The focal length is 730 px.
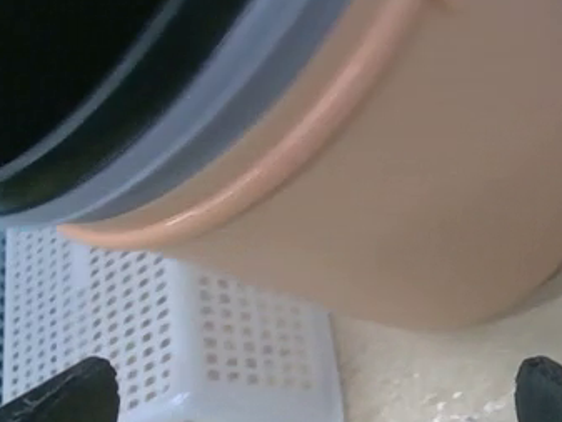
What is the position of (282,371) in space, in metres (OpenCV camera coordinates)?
(0.001, 0.101, 0.450)

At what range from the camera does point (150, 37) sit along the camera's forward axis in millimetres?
186

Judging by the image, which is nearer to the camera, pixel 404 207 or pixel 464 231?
pixel 404 207

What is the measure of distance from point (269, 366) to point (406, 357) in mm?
85

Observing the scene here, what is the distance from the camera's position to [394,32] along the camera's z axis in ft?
0.699

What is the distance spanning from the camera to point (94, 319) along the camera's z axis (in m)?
0.485

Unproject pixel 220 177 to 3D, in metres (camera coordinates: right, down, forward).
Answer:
(-0.018, -0.010, 0.223)

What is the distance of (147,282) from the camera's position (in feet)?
1.512

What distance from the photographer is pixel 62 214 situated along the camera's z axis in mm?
226

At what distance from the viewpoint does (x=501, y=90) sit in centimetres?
26.4

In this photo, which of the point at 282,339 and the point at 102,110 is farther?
the point at 282,339

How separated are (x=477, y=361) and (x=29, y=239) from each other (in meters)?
0.357

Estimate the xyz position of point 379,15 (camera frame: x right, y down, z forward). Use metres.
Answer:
(0.028, -0.054, 0.210)

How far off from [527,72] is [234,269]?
13.4 cm

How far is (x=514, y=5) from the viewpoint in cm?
25.6

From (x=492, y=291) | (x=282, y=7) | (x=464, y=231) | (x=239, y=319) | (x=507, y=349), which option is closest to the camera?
(x=282, y=7)

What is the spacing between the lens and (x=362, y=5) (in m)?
0.205

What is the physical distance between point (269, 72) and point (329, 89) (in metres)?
0.021

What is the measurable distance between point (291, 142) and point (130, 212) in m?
0.057

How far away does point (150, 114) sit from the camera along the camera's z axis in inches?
7.82

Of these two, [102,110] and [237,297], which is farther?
[237,297]

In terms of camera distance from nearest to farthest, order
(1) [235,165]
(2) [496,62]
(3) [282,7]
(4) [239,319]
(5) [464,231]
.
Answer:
(3) [282,7]
(1) [235,165]
(2) [496,62]
(5) [464,231]
(4) [239,319]

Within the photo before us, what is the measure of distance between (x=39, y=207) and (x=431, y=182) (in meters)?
0.134
